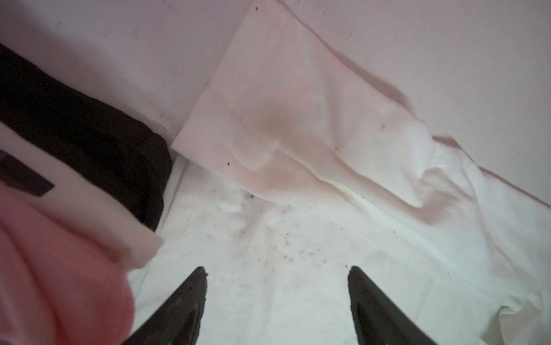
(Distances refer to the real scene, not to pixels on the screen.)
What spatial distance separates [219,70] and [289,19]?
0.193 ft

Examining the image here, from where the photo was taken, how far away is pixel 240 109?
0.14 meters

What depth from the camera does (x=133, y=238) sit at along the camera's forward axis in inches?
3.56

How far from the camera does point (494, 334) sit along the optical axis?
247 millimetres

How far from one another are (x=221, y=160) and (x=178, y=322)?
3.64 inches

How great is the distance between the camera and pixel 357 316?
86 mm

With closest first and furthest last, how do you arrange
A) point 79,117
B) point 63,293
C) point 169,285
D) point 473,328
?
point 63,293 < point 79,117 < point 169,285 < point 473,328

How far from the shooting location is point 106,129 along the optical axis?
11.3 centimetres

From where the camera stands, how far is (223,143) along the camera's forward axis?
0.14 meters

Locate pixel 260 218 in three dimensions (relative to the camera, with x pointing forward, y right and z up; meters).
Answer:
(0.155, -0.013, -0.037)

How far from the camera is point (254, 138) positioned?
0.470 ft

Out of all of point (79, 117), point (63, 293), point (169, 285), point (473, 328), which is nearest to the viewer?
point (63, 293)

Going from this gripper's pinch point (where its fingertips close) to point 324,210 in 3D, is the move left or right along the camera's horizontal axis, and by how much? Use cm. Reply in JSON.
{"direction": "right", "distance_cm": 4.1}

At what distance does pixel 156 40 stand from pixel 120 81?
33mm

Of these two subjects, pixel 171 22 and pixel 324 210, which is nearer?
pixel 171 22

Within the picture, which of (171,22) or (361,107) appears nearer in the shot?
(171,22)

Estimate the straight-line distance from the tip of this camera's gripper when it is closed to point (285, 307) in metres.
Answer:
0.10

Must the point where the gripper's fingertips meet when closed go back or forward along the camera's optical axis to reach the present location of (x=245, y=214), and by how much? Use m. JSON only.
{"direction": "forward", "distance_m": 0.058}

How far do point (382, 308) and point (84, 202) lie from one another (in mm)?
128

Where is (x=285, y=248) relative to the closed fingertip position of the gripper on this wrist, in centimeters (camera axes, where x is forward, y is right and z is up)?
(7.0, 0.8, -1.2)

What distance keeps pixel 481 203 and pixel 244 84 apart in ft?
0.86

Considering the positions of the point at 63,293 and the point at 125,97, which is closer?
the point at 63,293

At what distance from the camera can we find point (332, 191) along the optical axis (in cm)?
16.4

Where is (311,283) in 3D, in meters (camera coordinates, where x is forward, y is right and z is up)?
(0.176, 0.031, -0.098)

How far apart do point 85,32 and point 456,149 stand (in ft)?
0.97

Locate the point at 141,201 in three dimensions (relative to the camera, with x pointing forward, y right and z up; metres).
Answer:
(0.118, -0.083, -0.019)

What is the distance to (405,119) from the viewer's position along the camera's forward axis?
0.17 metres
